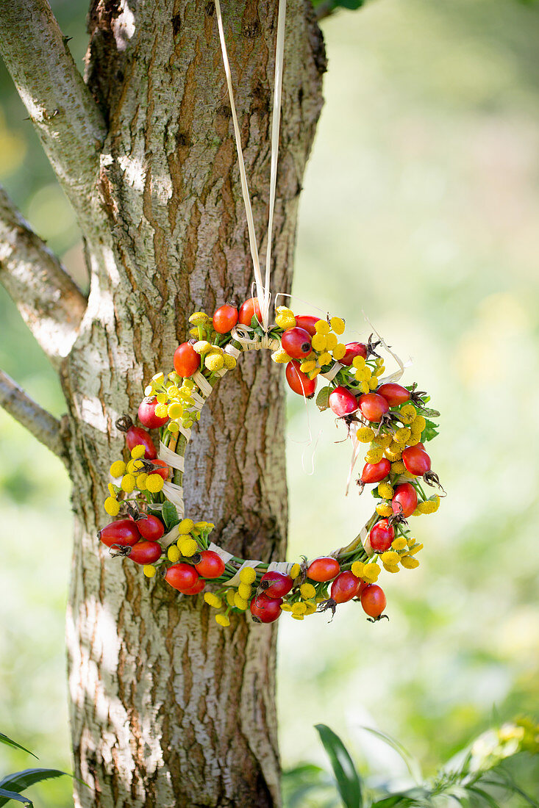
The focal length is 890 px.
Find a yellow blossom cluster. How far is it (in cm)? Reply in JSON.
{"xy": [131, 480], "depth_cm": 47.6}
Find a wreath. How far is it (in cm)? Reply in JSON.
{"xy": [362, 423], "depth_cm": 48.4}
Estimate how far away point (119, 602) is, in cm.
54.0
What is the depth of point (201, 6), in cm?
48.1
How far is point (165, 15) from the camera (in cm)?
48.4
